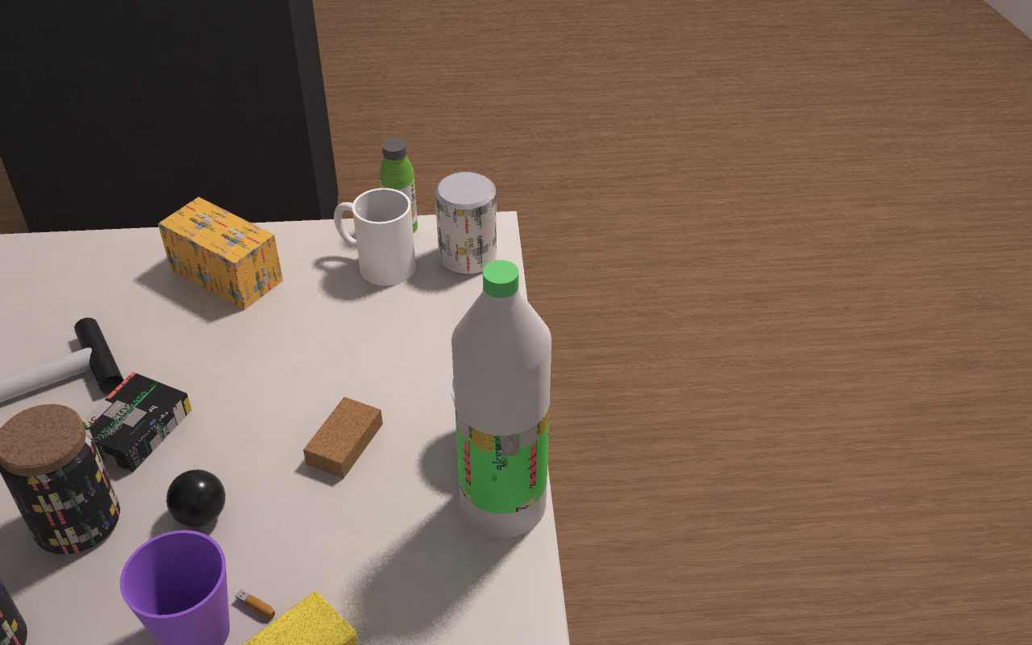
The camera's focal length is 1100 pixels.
1. please estimate depth for the ball at pixel column 195, row 498
A: 2.11 metres B: 1.07 metres
B
2. Guess how far the box at pixel column 221, row 252 is from the lens.
A: 1.30 metres B: 1.99 metres
A
3. The spot at pixel column 229, row 249: less than 0.7 metres from camera?
A: No B: Yes
A
4. How far is the spot at pixel column 215, row 288 from where the picture was taken?
A: 2.88 metres B: 1.35 metres C: 13.13 metres D: 6.15 metres
B
5. Ranking the spot at pixel column 214, row 515 and the spot at pixel column 821, row 82 by distance from the camera, which comes out farther?
A: the spot at pixel column 821, row 82 B: the spot at pixel column 214, row 515
A
6. Compute the depth of the spot at pixel column 153, row 391 in camera coordinates.
A: 1.20 metres B: 1.86 metres C: 0.77 metres
A
